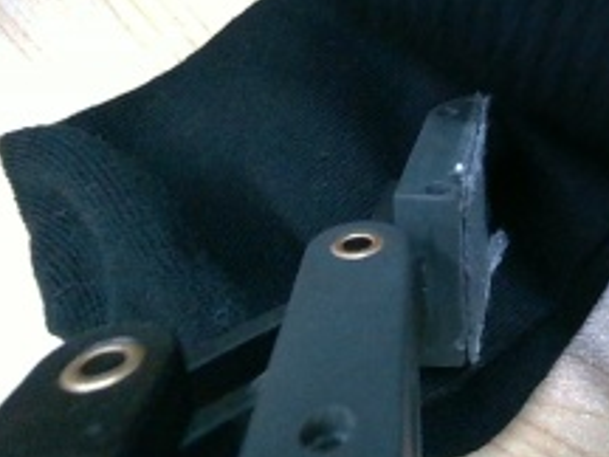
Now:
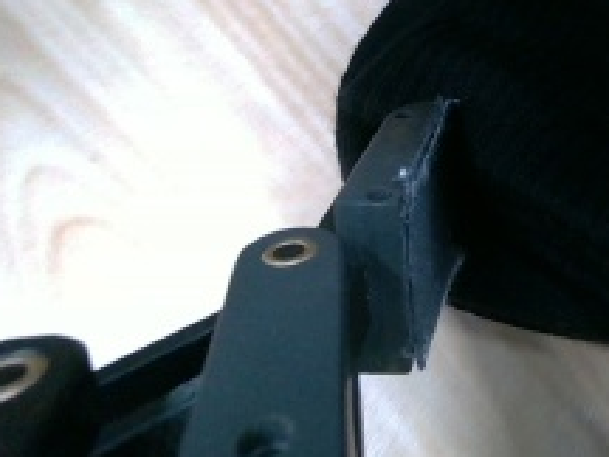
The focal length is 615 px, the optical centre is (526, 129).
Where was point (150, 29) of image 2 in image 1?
[42, 23]
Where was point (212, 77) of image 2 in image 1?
[102, 68]
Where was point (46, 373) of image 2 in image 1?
on the gripper
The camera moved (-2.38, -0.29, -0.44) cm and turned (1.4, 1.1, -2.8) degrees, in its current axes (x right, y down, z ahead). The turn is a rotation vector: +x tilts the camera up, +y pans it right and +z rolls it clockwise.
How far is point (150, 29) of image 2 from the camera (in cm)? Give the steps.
In image 1: (42, 23)
Lens distortion: small
Corrected for the turn = (42, 23) rotated by (-1.4, -1.1, 2.8) degrees = (30, 13)
Parallax in x = 30 − 150 = -120 px
Pixels from centre = 30 − 526 = -496 px
Depth = (focal length × move right − pixels from centre × move ahead) / parallax = (615 × (-2.38) − (-496) × (-0.44)) / (-120) = (-1463.7 − 218.24) / (-120) = -1681.94 / (-120) = 14.0 cm
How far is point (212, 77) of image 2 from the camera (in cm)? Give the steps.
In image 1: (102, 68)
Lens distortion: small
Corrected for the turn = (102, 68) rotated by (-1.4, -1.1, 2.8) degrees = (89, 61)
Parallax in x = 89 − 212 = -123 px
Pixels from centre = 89 − 526 = -437 px
Depth = (focal length × move right − pixels from centre × move ahead) / parallax = (615 × (-2.38) − (-437) × (-0.44)) / (-123) = (-1463.7 − 192.28) / (-123) = -1655.98 / (-123) = 13.5 cm
